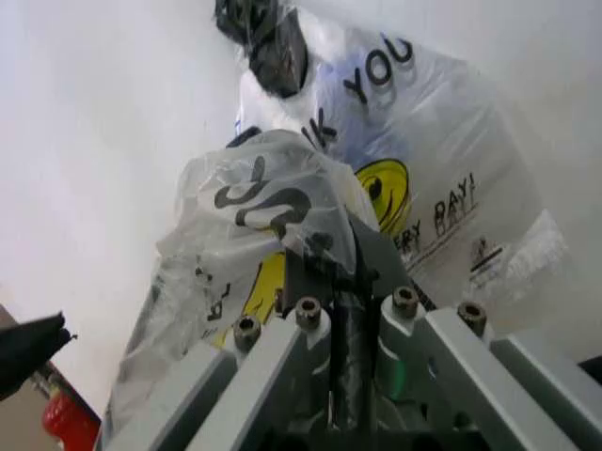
1. Tell me if point (578, 131) is farther away than the bag @ (273, 202).
[A] Yes
[B] No
A
2. What depth would a depth sensor at the camera report for point (406, 231)?
[A] 0.352 m
[B] 0.568 m
A
3. Compared with point (498, 54), is point (586, 361) closer to the camera?
[A] No
[B] Yes
A
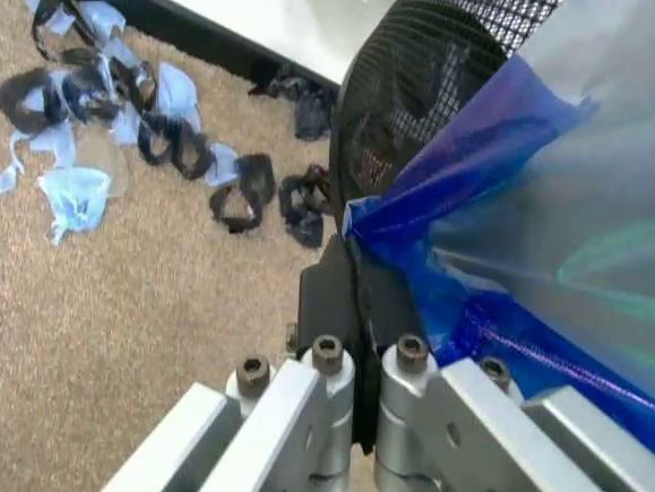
4. Tell me if point (388, 208) is farther away than point (84, 402).
[A] Yes
[B] No
B
5. What depth would a depth sensor at the camera report for point (36, 414)?
[A] 0.550 m
[B] 0.985 m
[C] 0.307 m
C
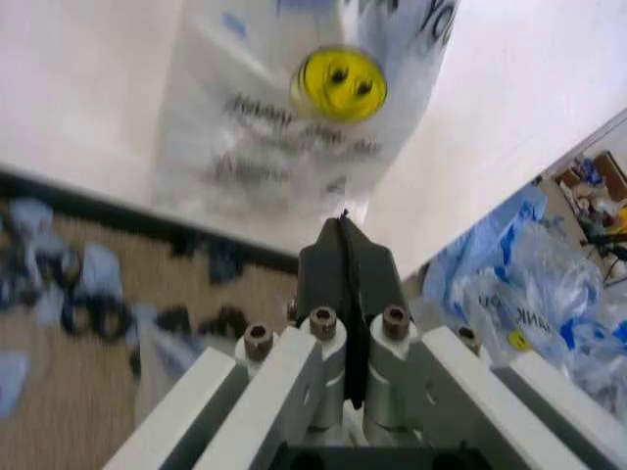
6. Tell me if the bag @ (304, 109) is farther away than point (139, 203).
[A] No
[B] Yes
A
7. What depth would a depth sensor at the camera report for point (332, 380)?
[A] 0.026 m
[B] 0.014 m
[C] 0.049 m
[D] 0.089 m
D
